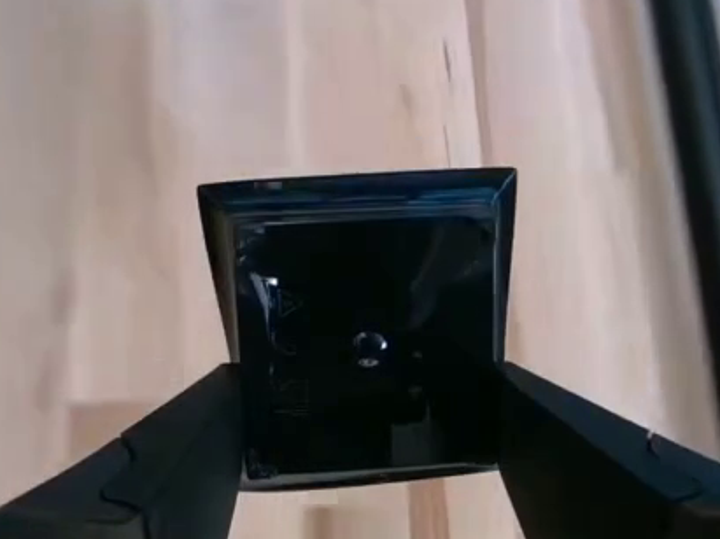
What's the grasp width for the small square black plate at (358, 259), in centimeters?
about 4.9 centimeters
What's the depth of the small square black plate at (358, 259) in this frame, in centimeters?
about 9.7 centimeters
